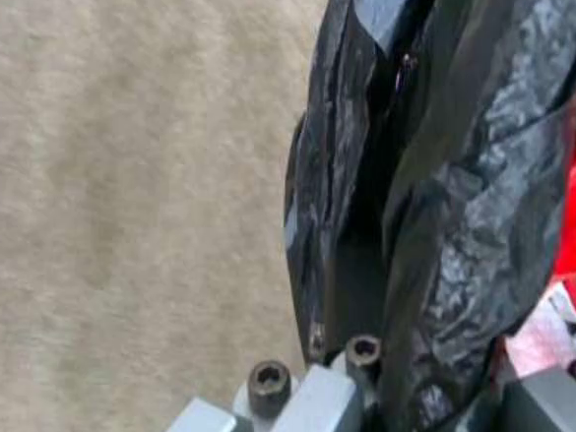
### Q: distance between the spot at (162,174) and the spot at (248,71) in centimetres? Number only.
10.3

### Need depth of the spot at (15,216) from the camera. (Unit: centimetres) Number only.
37.1

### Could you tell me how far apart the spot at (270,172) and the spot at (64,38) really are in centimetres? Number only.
17.5

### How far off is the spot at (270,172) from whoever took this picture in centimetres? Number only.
43.4

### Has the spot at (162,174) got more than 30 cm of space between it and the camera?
Yes.

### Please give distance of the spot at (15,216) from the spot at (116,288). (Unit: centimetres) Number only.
7.8

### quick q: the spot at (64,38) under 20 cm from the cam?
No.

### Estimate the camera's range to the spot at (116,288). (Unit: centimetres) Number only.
38.7

